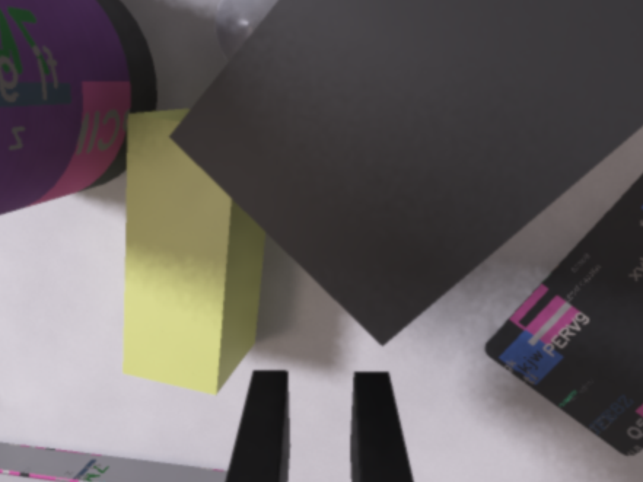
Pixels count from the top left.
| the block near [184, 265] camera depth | 14.3 centimetres |
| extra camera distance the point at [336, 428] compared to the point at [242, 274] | 2.8 centimetres |
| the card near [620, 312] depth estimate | 15.5 centimetres |
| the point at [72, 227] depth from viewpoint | 18.5 centimetres |
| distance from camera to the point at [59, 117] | 12.6 centimetres |
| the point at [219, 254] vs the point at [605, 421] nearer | the point at [219, 254] |
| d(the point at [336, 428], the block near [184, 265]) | 7.8 centimetres |
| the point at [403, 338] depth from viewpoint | 17.1 centimetres |
